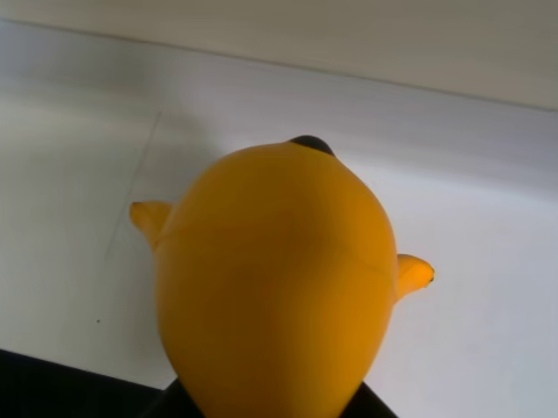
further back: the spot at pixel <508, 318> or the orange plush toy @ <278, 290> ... the spot at pixel <508, 318>
